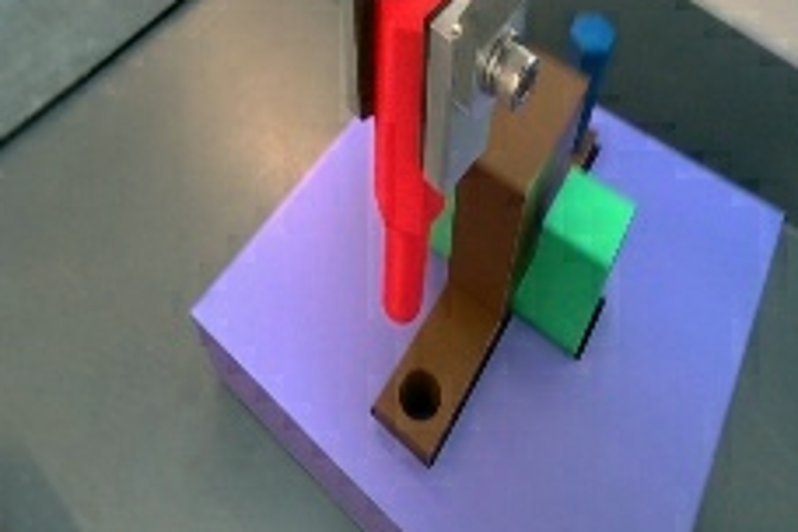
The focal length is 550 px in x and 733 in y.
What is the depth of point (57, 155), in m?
0.404
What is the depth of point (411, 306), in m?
0.200
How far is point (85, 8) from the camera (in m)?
0.441
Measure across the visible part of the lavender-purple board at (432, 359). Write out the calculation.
True span: about 24.6 cm
Opposite edges: (209, 294), (717, 442)
Span in the image = sqrt((717 - 209)^2 + (442 - 294)^2) = 529 px
